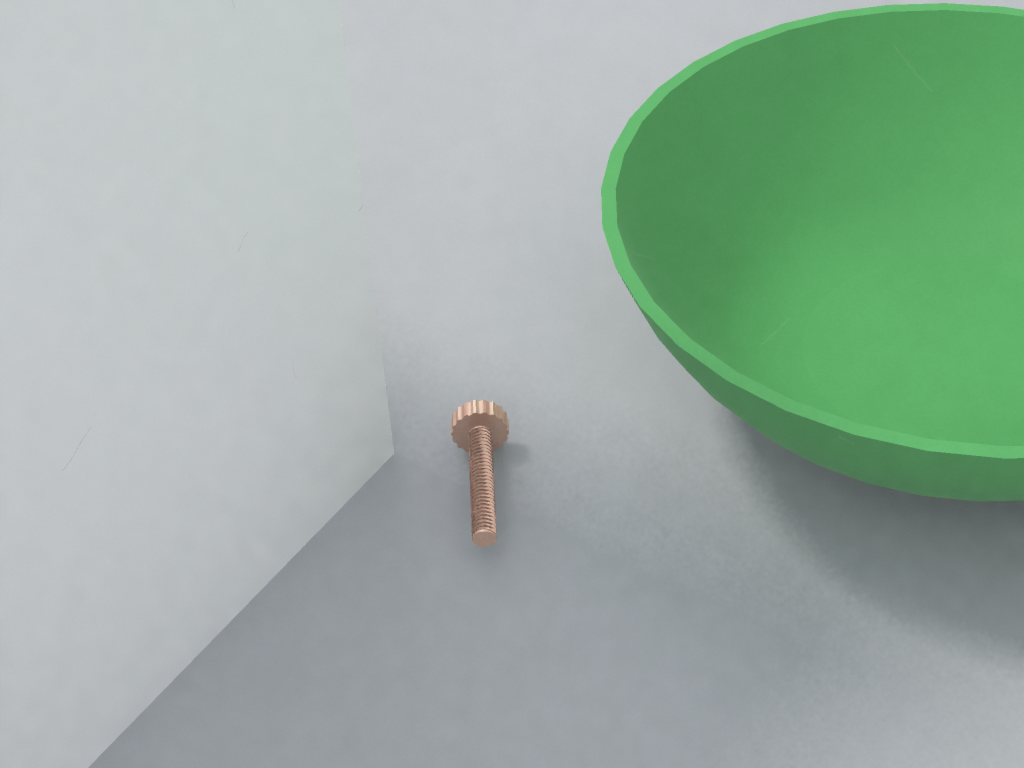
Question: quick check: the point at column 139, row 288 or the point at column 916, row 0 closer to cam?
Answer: the point at column 139, row 288

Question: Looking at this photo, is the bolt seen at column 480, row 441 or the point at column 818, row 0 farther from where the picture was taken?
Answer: the point at column 818, row 0

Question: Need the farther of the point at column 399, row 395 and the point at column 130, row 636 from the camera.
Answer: the point at column 399, row 395

